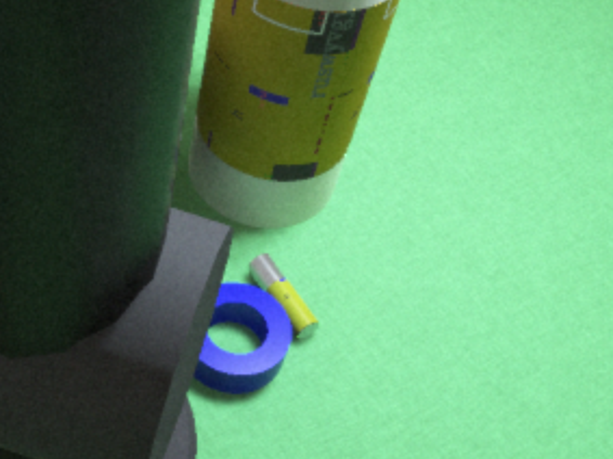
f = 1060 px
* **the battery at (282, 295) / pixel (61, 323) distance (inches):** 9.7
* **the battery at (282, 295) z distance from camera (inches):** 22.1
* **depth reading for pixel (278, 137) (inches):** 21.6
